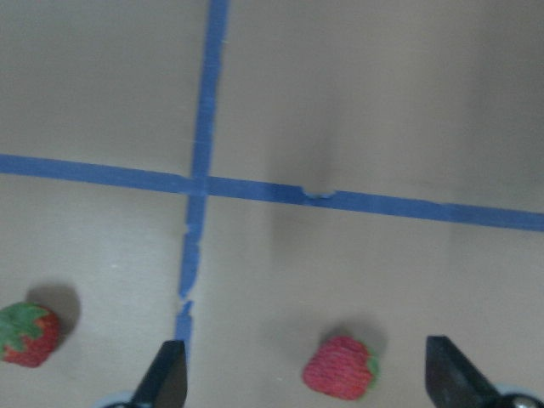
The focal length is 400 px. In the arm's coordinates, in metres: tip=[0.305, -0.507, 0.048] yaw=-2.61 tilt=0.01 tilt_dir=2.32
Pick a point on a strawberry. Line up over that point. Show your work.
Strawberry: at (29, 325)
Going straight down, the gripper lands at: (296, 302)
Offset right in the image ≈ -0.132 m
Offset up in the image ≈ -0.001 m
Image right, in the arm's axes = (cos(yaw), sin(yaw)) = (cos(-2.61), sin(-2.61)) = (-0.862, -0.507)
Image up, in the arm's axes = (-sin(yaw), cos(yaw)) = (0.507, -0.862)
Move = offset right · image right + offset up · image up = -0.132 · (-0.862, -0.507) + (-0.001) · (0.507, -0.862) = (0.113, 0.068) m
New position = tip + move = (0.305, -0.507) + (0.113, 0.068) = (0.418, -0.439) m
Distance to move = √(0.113² + 0.068²) = 0.132 m
Lined up before the move (within 0.02 m)? 0.132 ≥ 0.02, so no
